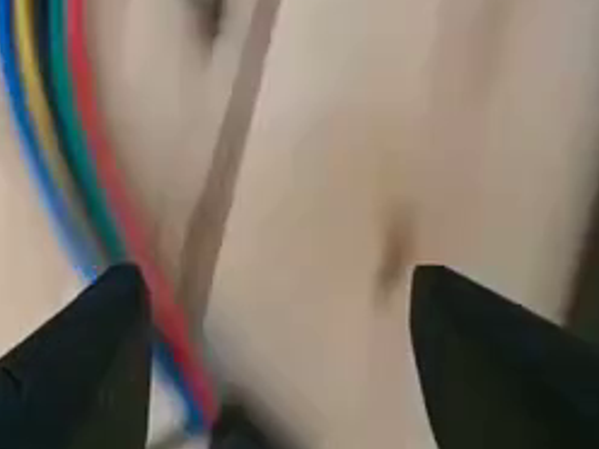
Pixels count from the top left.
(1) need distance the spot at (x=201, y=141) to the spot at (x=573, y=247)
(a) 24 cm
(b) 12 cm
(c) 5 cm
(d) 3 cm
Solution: b
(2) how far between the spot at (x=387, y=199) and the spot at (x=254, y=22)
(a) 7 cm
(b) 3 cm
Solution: a
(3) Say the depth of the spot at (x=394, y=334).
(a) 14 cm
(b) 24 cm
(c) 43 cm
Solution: b
